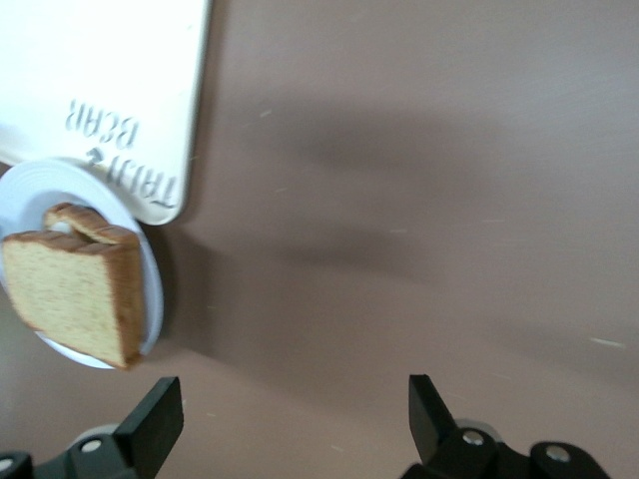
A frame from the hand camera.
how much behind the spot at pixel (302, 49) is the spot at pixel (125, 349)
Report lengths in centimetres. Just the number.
6.6
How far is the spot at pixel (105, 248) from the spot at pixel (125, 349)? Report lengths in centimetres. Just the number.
9.4
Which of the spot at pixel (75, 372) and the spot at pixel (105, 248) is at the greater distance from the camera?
spot at pixel (75, 372)
